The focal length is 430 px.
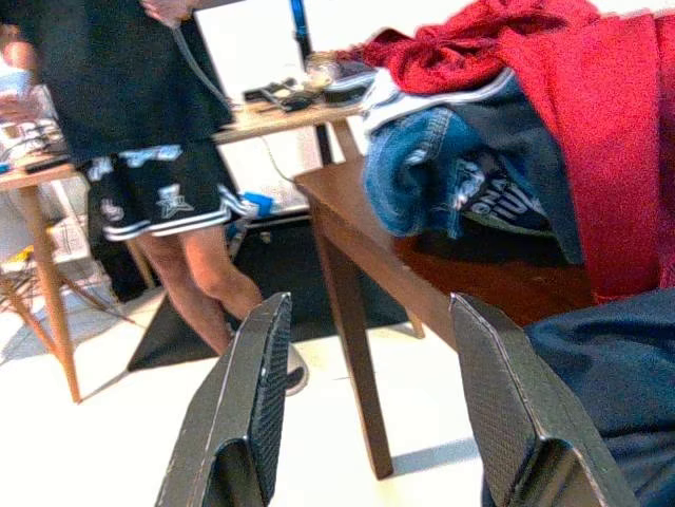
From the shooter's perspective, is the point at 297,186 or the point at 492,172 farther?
the point at 297,186

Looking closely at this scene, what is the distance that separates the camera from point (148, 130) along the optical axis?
87.5cm

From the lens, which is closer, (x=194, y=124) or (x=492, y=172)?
(x=492, y=172)

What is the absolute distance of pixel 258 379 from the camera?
7.9cm

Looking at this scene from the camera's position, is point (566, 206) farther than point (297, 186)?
No

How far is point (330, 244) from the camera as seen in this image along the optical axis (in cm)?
61.1

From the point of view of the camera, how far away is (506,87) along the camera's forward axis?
0.782 ft

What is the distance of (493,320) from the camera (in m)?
0.09

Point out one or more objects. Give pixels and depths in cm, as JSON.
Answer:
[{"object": "navy cloth", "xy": [601, 370], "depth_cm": 15.3}]

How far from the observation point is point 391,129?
0.30 metres

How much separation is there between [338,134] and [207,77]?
326 mm

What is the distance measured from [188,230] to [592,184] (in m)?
0.85

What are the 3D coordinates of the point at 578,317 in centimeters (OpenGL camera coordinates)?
(9.6, -2.7, -16.8)

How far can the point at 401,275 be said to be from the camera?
13.62 inches

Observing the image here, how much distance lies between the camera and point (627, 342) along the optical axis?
0.15 meters

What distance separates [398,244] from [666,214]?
19.2cm

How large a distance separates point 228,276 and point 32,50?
0.60 metres

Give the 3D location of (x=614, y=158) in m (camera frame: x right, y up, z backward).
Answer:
(0.117, 0.037, -0.180)
